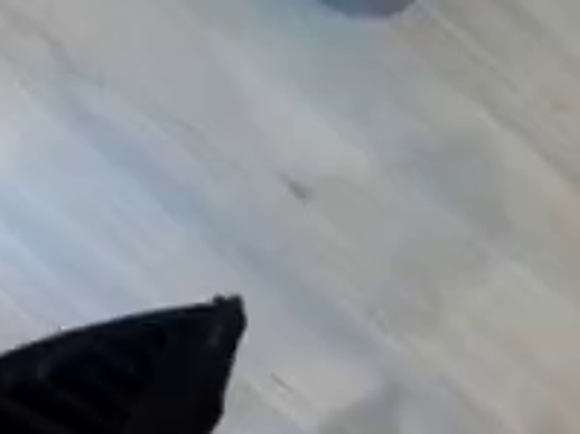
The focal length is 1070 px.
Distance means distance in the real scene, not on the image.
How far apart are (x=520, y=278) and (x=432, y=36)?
108 mm

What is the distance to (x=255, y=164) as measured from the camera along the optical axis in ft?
1.466

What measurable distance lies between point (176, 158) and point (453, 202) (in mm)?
115

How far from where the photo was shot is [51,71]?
46.3cm

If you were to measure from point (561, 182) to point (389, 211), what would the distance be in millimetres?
72

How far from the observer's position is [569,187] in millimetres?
429

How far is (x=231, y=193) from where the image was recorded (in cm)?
44.6

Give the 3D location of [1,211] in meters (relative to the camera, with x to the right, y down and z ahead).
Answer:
(-0.114, -0.002, 0.456)

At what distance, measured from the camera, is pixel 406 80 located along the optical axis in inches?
17.48

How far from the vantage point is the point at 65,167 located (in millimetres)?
456

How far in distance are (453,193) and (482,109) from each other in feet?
0.124

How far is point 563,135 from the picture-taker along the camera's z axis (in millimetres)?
432

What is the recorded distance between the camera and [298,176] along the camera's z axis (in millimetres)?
444

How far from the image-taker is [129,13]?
46.3cm

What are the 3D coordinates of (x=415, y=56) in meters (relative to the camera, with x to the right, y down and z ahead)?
(0.053, -0.067, 0.445)

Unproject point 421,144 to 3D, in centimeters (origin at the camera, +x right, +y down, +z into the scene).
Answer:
(5.4, -3.0, 43.9)

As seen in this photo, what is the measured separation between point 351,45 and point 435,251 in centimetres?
9.4

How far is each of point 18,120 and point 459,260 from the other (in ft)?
0.619
